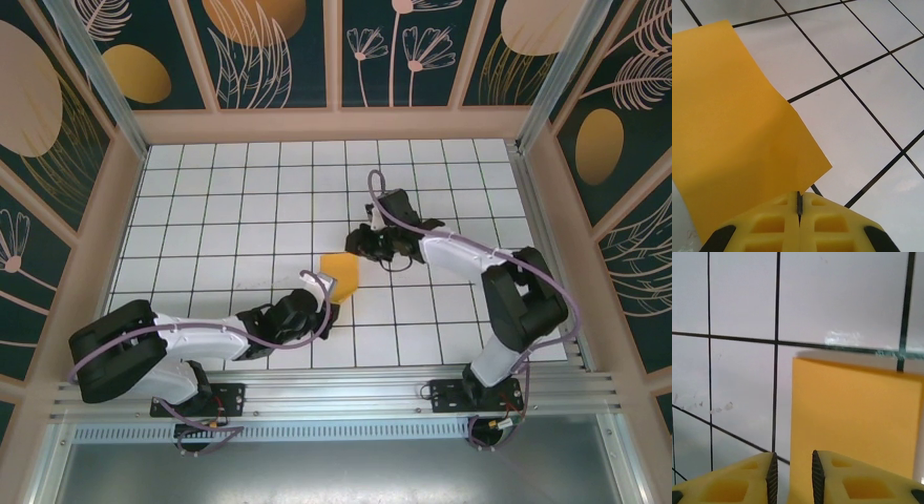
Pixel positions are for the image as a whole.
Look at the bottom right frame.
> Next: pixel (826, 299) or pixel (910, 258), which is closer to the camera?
Pixel (910, 258)
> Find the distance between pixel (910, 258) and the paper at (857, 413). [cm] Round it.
About 9 cm
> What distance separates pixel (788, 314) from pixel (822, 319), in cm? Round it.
About 3 cm
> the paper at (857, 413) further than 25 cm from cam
No
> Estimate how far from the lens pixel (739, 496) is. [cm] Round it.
About 7 cm
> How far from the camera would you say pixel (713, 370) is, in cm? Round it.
About 27 cm
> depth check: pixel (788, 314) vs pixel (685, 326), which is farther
Pixel (685, 326)
